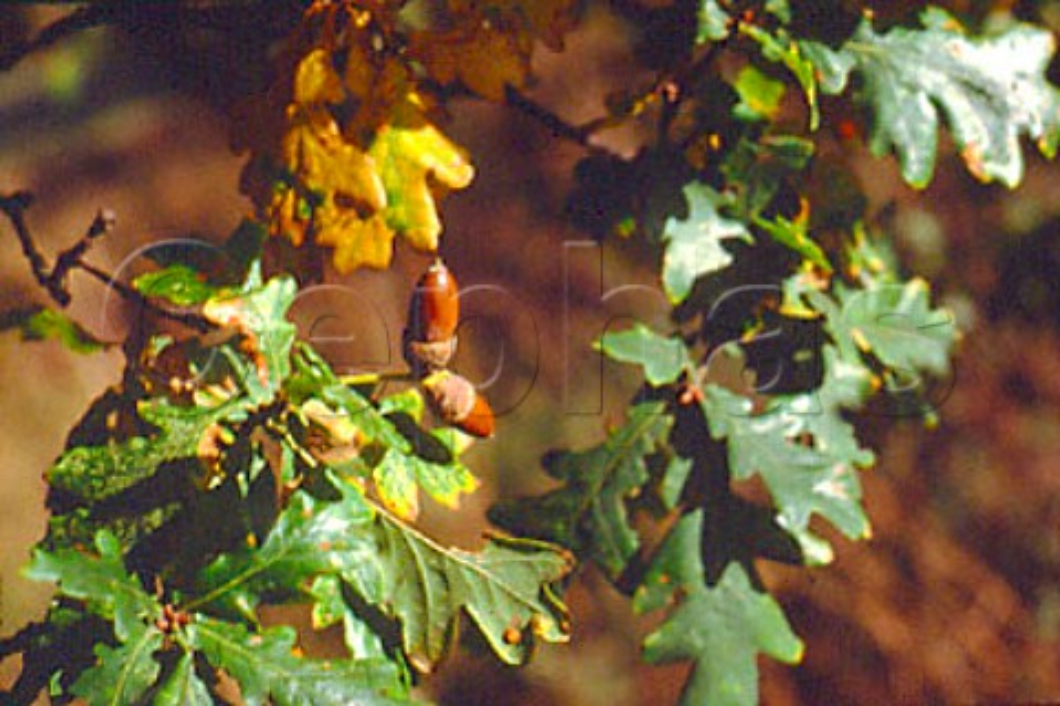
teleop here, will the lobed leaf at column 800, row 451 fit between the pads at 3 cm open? no
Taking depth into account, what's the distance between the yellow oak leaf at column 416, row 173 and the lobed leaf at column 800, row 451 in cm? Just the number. 12.9
